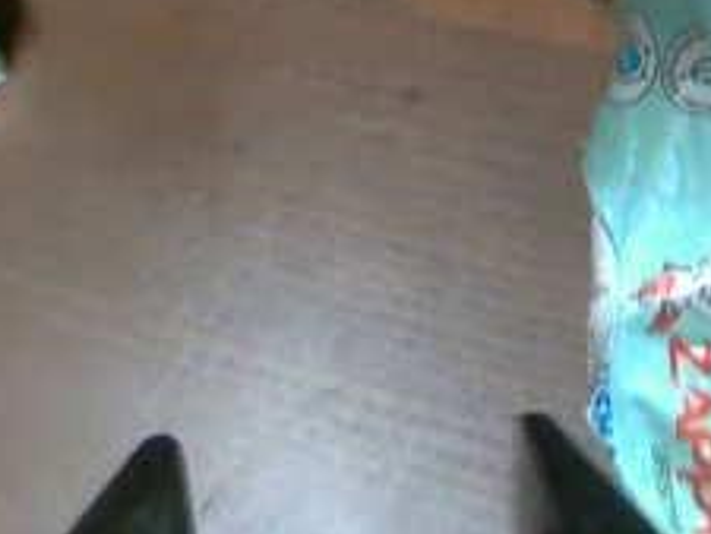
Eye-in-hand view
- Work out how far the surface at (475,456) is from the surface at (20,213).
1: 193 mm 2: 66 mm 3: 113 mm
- 3
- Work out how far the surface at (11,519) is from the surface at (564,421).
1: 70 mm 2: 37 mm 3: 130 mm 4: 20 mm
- 3
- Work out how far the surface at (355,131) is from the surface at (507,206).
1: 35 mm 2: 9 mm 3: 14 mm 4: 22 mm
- 1
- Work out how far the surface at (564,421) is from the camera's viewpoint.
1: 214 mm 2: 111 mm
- 1
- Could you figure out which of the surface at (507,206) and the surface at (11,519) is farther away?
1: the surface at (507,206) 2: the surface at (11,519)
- 2
